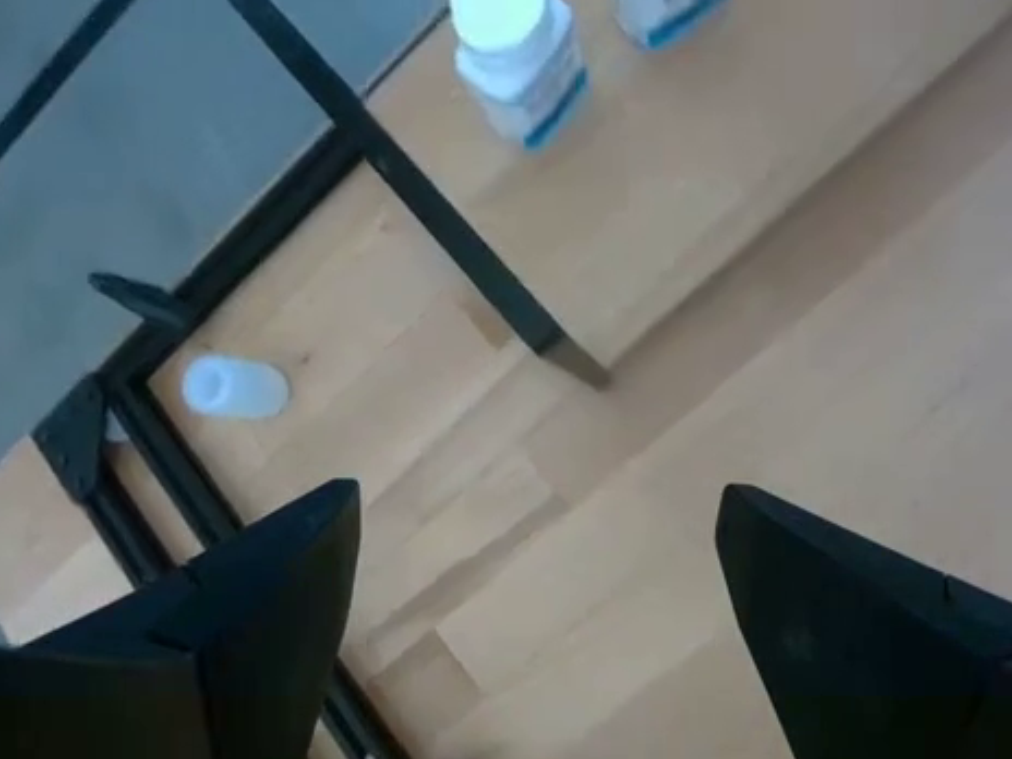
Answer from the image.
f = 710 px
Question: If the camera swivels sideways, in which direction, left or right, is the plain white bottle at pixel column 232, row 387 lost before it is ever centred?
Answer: right

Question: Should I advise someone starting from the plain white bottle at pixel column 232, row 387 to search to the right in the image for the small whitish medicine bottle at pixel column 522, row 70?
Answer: yes

